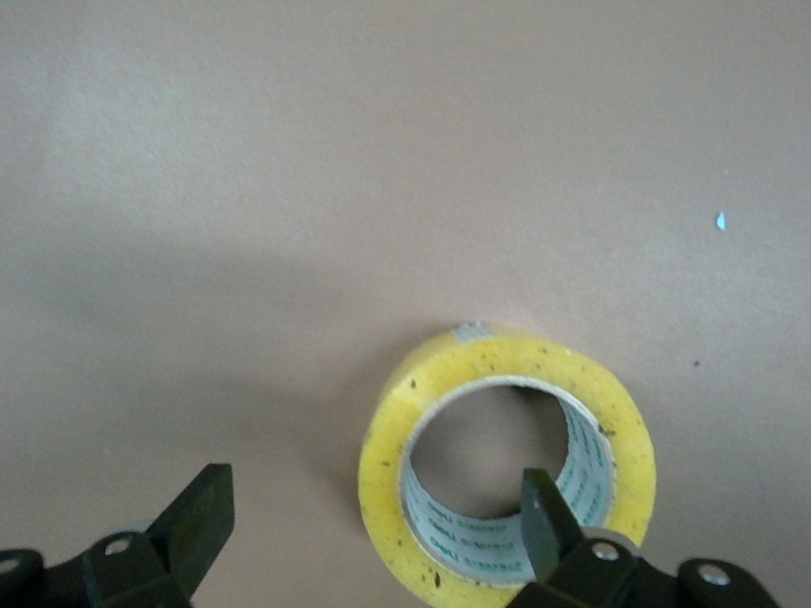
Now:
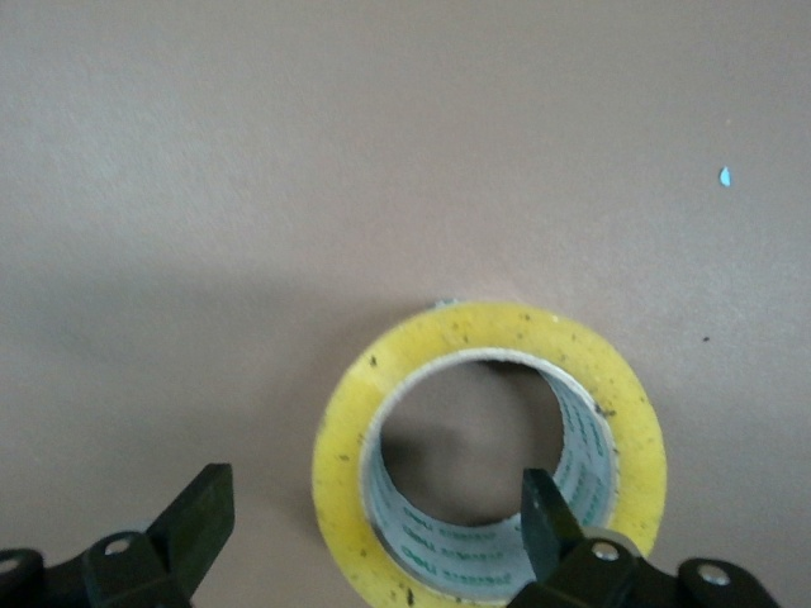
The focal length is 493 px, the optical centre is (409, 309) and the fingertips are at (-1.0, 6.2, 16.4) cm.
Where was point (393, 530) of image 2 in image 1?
[422, 523]
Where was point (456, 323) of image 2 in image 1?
[484, 354]
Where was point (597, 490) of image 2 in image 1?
[596, 495]
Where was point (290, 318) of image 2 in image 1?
[331, 334]
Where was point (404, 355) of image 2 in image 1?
[440, 379]
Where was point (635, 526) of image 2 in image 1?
[627, 526]
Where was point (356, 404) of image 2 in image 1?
[397, 419]
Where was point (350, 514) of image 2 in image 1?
[389, 510]
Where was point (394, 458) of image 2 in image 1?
[423, 461]
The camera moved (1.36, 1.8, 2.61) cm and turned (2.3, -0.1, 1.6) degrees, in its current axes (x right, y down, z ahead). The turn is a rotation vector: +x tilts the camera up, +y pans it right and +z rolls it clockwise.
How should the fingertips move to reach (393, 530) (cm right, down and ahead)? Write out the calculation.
Match in image 1: (422, 523)
Lens distortion: small
Corrected for the turn = (422, 523) rotated by (-2.3, 0.1, -1.6) degrees = (429, 546)
Shift in x = 429 - 393 = 36 px
Pixels from centre = 429 - 409 = 20 px
Depth = (focal length * move right - pixels from centre * move ahead) / shift = (493 * 1.36 - 20 * 2.61) / 36 = (670.48 - 52.2) / 36 = 618.28 / 36 = 17.2 cm
Right of the camera = (x - centre x) * depth / focal length = (393 - 409) * 17.2 / 493 = -0.6 cm
Down from the camera = (y - centre y) * depth / focal length = (530 - 309) * 17.2 / 493 = 7.7 cm
Offset = (right, down, depth) - fingertips = (-0.6, 7.7, 17.2) - (-1.0, 6.2, 16.4) = (0.4, 1.5, 0.8) cm
Would closing now pinch that exact spot? maybe
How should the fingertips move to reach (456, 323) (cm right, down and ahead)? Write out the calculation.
Match in image 1: (484, 354)
Lens distortion: small
Corrected for the turn = (484, 354) rotated by (-2.3, 0.1, -1.6) degrees = (487, 372)
Shift in y = 372 - 323 = 49 px
Pixels from centre = 372 - 309 = 63 px
Depth = (focal length * move down - pixels from centre * move ahead) / shift = (493 * 1.8 - 63 * 2.61) / 49 = (887.4 - 164.43) / 49 = 722.97 / 49 = 14.8 cm
Right of the camera = (x - centre x) * depth / focal length = (456 - 409) * 14.8 / 493 = 1.4 cm
Down from the camera = (y - centre y) * depth / focal length = (323 - 309) * 14.8 / 493 = 0.4 cm
Offset = (right, down, depth) - fingertips = (1.4, 0.4, 14.8) - (-1.0, 6.2, 16.4) = (2.4, -5.8, -1.6) cm
Would closing now pinch that exact spot? no
